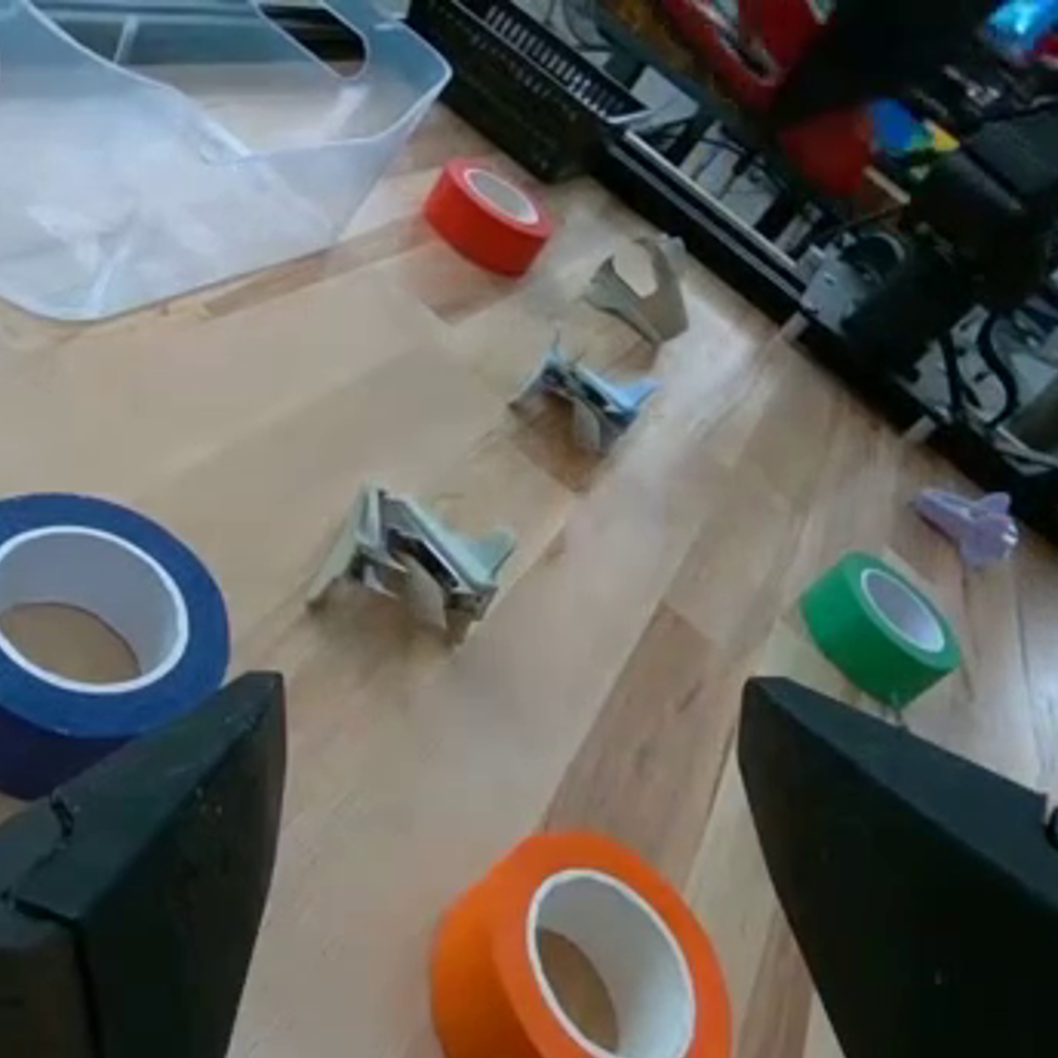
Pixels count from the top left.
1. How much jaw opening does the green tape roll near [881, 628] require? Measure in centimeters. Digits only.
5.9
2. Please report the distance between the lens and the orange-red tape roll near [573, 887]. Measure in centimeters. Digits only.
22.8
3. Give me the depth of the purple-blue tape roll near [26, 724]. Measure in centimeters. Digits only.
18.4
